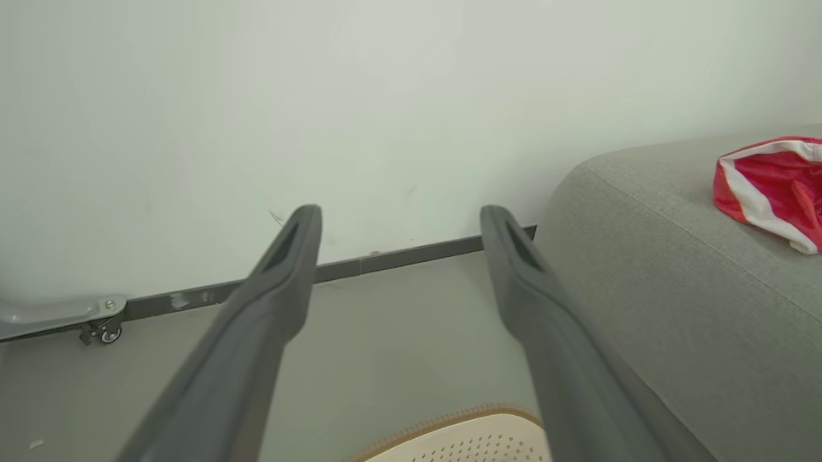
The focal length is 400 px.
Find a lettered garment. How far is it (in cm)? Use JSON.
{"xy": [809, 196], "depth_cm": 45.8}
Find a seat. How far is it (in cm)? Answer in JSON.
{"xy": [705, 336], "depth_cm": 48.2}
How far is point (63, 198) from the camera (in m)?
0.619
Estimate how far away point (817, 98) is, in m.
1.158
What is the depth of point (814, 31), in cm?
100.7
